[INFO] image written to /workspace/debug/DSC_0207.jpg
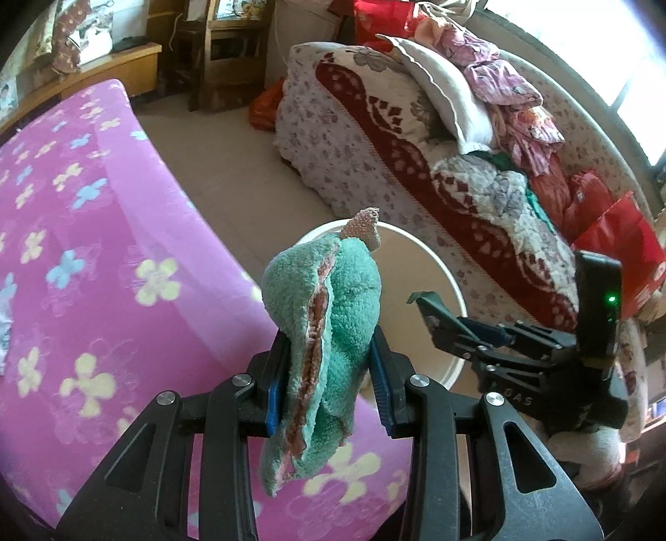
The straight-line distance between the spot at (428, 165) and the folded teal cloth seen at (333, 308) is 522 mm.
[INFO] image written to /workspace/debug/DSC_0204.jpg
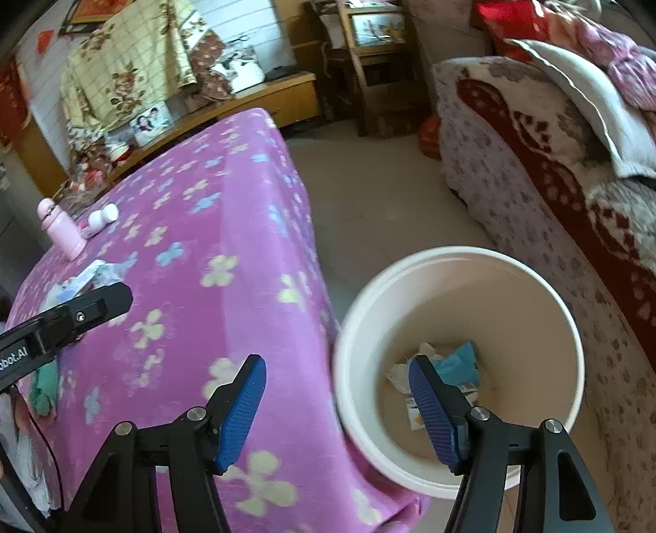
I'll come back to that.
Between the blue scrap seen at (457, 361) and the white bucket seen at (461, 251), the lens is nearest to the white bucket.
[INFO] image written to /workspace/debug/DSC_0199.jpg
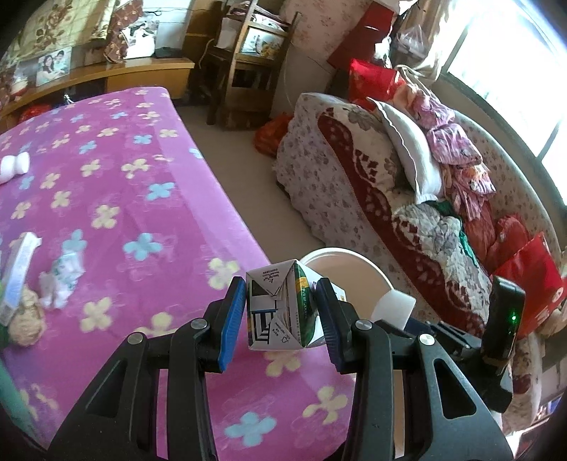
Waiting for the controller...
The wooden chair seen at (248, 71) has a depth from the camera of 1150 mm.
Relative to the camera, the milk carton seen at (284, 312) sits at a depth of 108 mm.
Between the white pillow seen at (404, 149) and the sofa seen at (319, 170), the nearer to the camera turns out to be the white pillow.
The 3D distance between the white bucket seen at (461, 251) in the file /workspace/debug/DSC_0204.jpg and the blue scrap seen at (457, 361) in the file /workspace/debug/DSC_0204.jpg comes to 214 mm.
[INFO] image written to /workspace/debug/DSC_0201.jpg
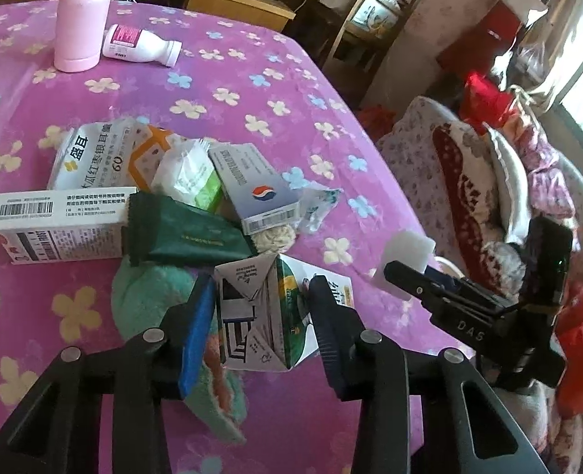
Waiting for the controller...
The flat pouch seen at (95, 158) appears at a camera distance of 188 mm.
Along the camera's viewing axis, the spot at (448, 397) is 58 mm out.
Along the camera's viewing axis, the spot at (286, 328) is 108 mm out.
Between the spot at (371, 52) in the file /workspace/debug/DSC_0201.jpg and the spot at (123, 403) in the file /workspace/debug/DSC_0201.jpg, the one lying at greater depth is the spot at (371, 52) in the file /workspace/debug/DSC_0201.jpg.
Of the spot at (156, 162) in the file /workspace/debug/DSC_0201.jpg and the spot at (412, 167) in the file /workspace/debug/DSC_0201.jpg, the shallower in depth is the spot at (156, 162) in the file /workspace/debug/DSC_0201.jpg.
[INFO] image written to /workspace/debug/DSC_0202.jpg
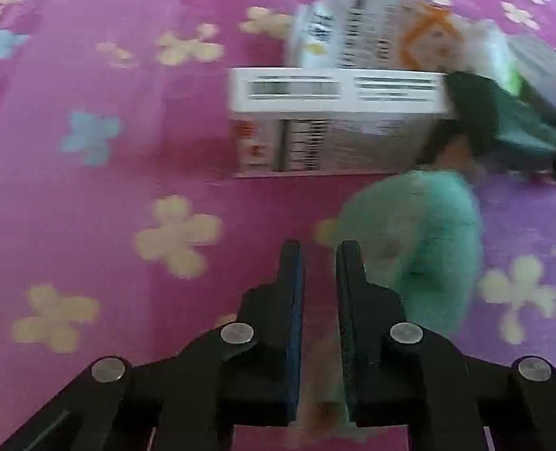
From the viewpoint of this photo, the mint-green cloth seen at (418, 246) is 139 mm away.
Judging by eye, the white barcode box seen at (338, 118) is 171 mm from the camera.
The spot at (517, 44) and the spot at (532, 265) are 160 mm apart.
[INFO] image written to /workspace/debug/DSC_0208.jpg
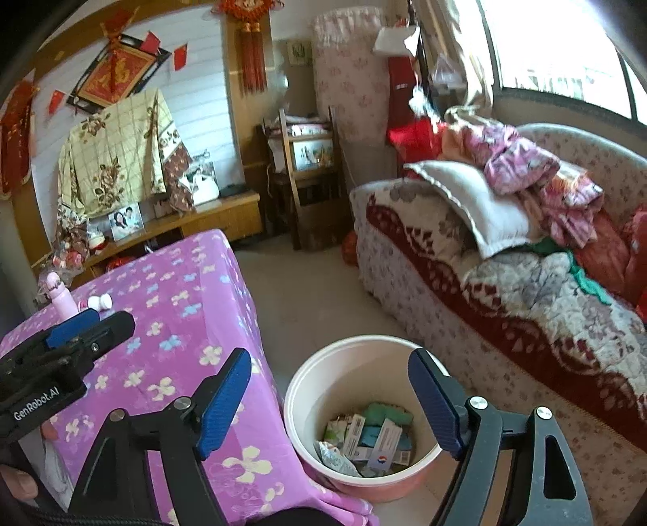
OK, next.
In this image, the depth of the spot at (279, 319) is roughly 1091 mm.
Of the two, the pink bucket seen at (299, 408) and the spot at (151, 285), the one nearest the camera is the pink bucket seen at (299, 408).
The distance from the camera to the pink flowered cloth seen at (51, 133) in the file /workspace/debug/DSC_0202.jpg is 214 mm.
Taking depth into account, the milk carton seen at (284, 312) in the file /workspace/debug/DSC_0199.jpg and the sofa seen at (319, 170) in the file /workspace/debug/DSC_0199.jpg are 755 mm apart.
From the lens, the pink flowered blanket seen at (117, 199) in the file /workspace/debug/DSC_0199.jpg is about 226 mm away.
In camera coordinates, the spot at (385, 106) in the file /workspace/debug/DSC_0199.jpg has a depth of 615 mm.
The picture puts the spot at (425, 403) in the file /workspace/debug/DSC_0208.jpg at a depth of 89 mm.
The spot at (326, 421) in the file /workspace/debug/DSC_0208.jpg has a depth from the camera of 504 mm.
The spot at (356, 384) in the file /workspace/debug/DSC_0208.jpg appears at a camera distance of 506 mm.
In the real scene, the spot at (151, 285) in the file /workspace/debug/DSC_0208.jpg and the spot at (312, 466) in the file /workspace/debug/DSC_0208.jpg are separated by 575 mm, point to point.
